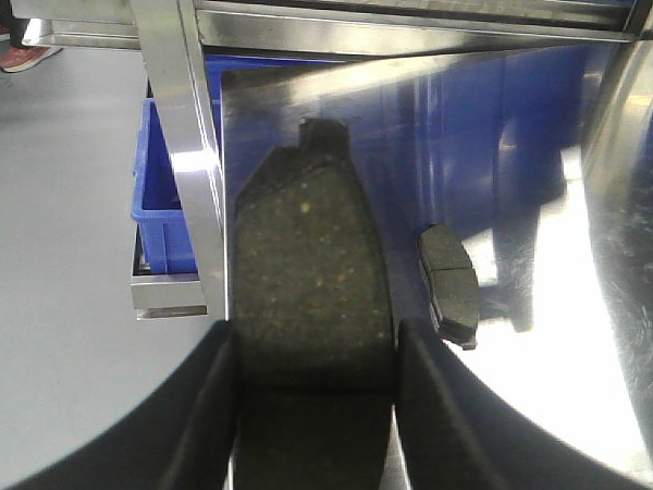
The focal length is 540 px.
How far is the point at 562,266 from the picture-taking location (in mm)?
422

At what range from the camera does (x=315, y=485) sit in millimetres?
119

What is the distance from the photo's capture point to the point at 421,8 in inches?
25.74

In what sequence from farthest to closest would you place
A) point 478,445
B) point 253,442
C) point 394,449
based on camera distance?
1. point 394,449
2. point 253,442
3. point 478,445

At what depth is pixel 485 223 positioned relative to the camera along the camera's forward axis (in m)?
0.452

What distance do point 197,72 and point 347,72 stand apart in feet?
0.573

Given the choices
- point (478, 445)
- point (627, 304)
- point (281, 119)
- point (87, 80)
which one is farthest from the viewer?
point (87, 80)

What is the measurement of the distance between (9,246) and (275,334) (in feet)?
5.766

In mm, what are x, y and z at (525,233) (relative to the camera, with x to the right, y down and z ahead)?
(163, -10, 445)

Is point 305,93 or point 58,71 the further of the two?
point 58,71

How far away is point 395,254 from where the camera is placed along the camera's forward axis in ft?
1.410

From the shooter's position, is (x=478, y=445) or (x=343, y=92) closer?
(x=478, y=445)

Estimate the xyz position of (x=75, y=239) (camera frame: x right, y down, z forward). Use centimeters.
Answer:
(-75.9, -1.9, 162.0)

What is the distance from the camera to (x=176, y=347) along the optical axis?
4.447 ft

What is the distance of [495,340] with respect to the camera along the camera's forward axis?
37.7 centimetres

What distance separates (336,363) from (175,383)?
0.033 m

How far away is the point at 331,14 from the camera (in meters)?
0.615

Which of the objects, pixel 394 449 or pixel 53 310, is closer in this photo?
pixel 394 449

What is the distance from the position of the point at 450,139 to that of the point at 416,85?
10.3 cm

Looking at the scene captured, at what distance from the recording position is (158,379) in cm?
128.5

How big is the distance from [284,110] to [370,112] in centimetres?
9.1

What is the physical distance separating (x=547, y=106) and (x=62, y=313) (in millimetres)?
1312

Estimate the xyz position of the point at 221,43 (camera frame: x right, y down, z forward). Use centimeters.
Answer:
(-12.0, -23.0, 60.0)
